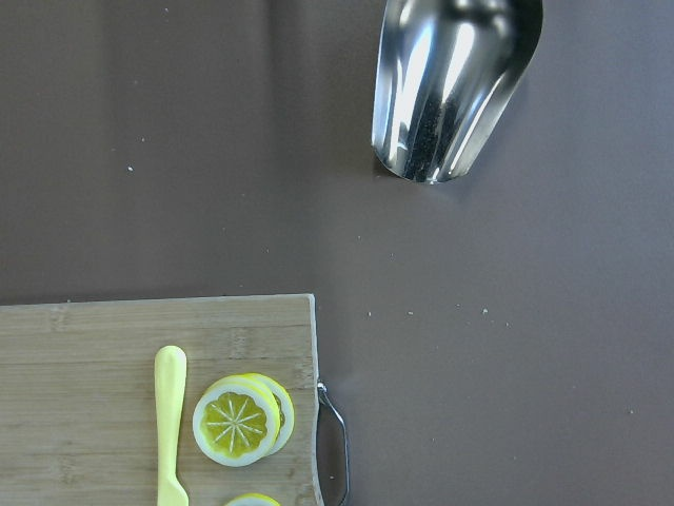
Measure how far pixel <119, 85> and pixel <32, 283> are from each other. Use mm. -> About 164 millimetres
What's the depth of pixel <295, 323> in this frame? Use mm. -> About 342 millimetres
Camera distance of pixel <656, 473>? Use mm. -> About 338 millimetres
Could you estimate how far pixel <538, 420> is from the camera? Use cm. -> About 34.4 centimetres
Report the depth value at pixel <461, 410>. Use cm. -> About 34.8 centimetres
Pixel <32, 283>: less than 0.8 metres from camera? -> Yes
